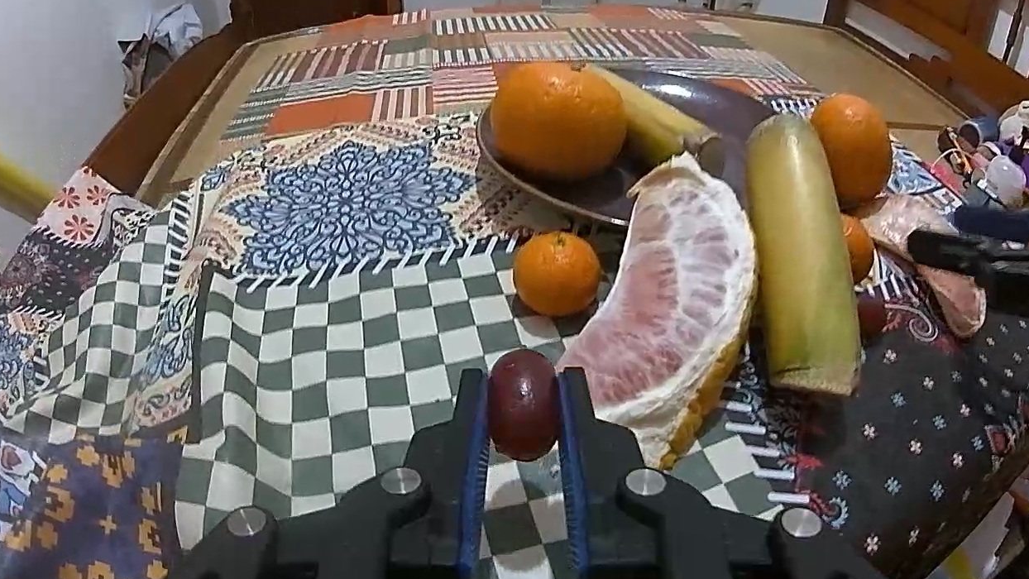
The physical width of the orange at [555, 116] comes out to 6 cm.
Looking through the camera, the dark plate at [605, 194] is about 24 cm away.
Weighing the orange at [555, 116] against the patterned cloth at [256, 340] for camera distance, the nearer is the patterned cloth.
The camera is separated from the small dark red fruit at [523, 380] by 11 cm.
